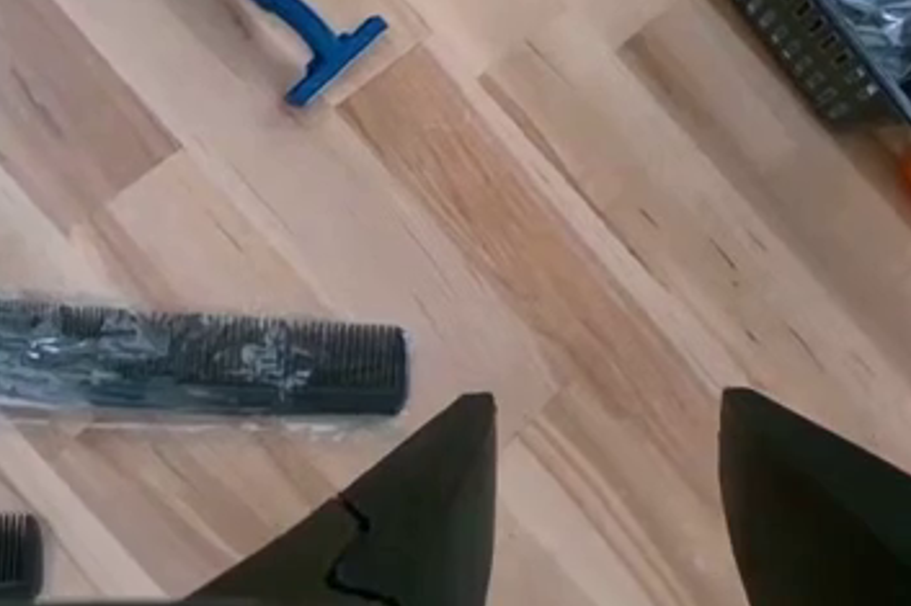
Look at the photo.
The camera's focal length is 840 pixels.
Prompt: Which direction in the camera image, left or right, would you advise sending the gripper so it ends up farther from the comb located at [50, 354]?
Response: Right.

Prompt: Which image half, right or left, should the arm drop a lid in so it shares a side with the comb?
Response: Left.

